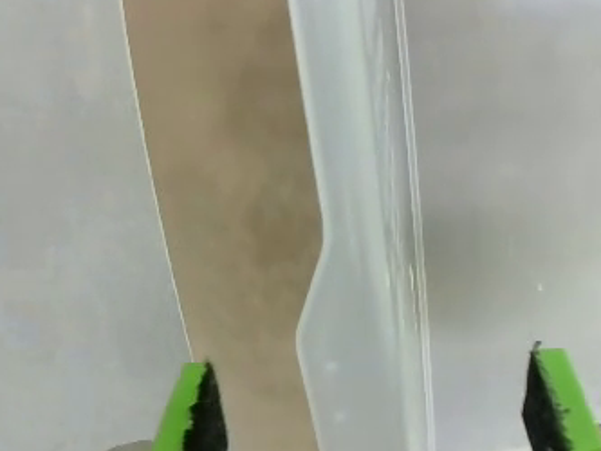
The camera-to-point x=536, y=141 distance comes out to 149mm.
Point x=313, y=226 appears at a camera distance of 165mm.
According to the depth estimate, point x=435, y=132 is 149mm from the camera.
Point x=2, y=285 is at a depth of 1301mm.
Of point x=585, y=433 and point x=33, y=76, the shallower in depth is point x=585, y=433.
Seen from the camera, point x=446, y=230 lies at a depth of 162mm.
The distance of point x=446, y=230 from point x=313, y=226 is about 34mm.
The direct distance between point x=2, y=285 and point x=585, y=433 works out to 1385mm.
